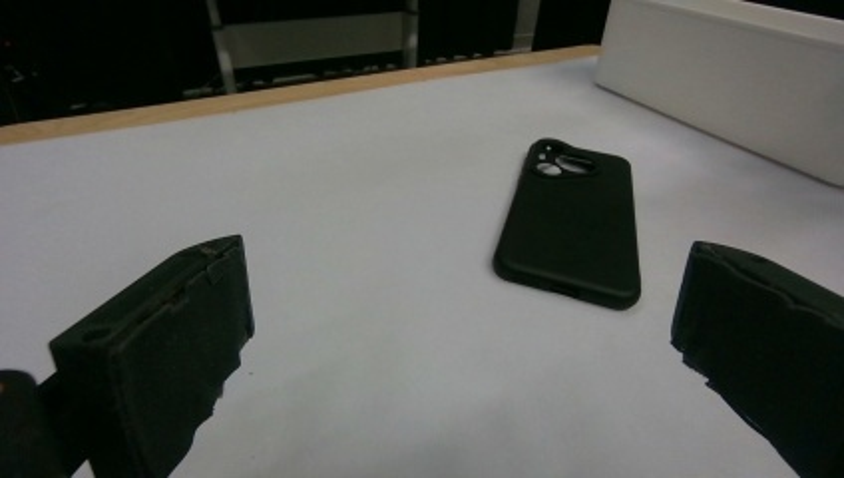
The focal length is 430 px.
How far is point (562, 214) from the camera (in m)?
0.269
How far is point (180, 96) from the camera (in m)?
1.490
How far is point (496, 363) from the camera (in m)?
0.193
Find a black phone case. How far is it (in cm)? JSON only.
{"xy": [566, 253], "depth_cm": 24.0}
